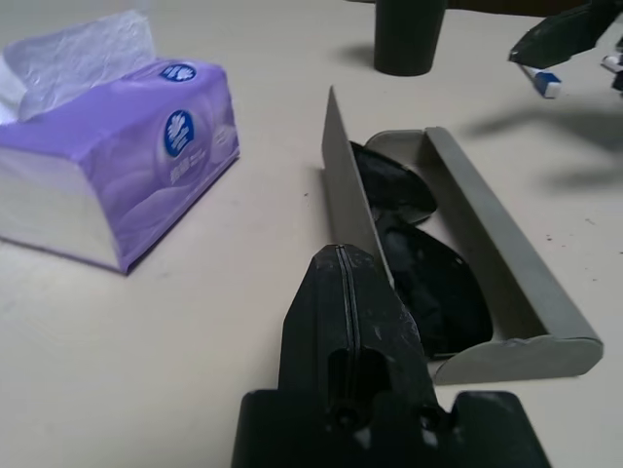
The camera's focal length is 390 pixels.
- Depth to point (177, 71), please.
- 22.9 cm
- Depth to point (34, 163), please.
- 15.9 cm
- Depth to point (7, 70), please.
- 17.7 cm
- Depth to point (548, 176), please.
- 25.2 cm
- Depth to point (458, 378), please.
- 13.6 cm
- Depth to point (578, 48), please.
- 23.1 cm
